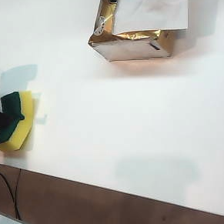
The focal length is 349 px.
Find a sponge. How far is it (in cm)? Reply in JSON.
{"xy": [17, 125], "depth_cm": 58.9}
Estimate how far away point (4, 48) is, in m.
0.709
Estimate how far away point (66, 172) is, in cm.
51.4
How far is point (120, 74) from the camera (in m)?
0.487
